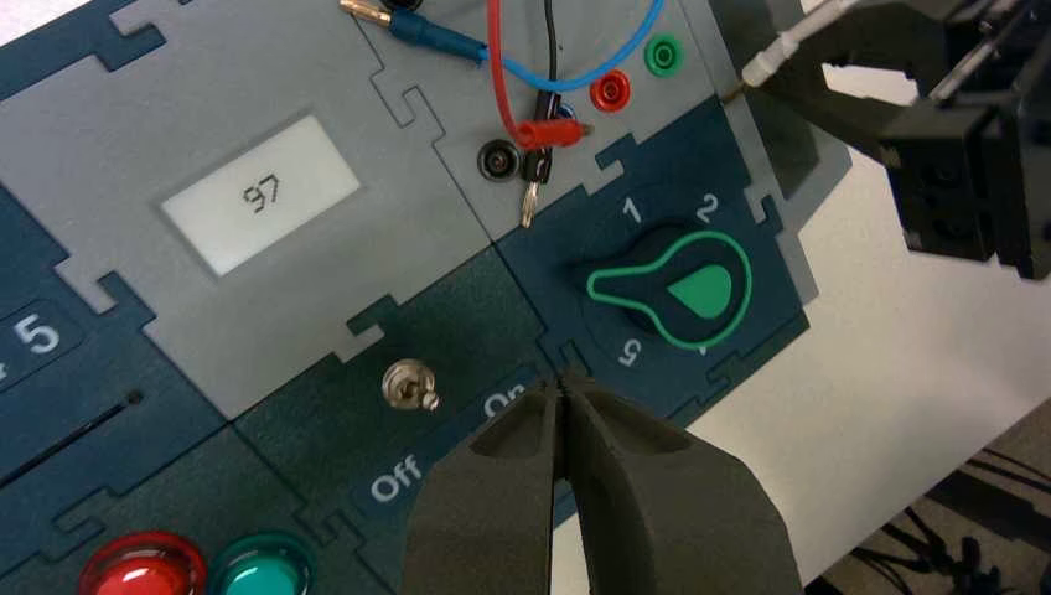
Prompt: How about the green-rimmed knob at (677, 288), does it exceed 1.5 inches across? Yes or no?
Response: Yes.

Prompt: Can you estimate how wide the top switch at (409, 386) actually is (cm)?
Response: Around 1.8 centimeters.

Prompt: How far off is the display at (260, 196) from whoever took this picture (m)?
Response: Around 0.157 meters.

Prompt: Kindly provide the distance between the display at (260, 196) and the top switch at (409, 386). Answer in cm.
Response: Around 7.5 centimeters.

